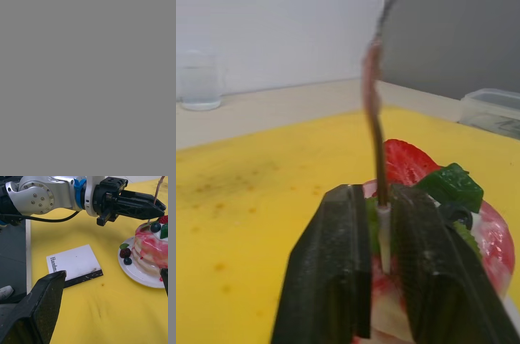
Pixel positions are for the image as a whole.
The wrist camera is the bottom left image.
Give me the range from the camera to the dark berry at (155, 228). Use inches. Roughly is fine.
8 inches
